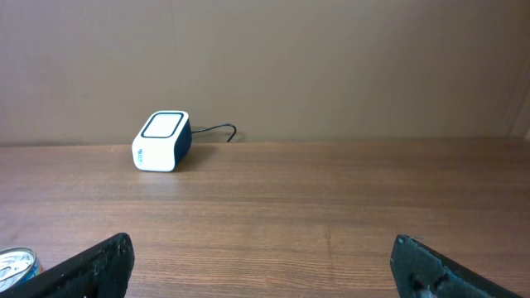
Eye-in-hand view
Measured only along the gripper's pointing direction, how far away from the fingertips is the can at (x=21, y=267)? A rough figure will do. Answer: Roughly 13 cm.
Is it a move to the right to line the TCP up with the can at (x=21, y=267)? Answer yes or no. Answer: No
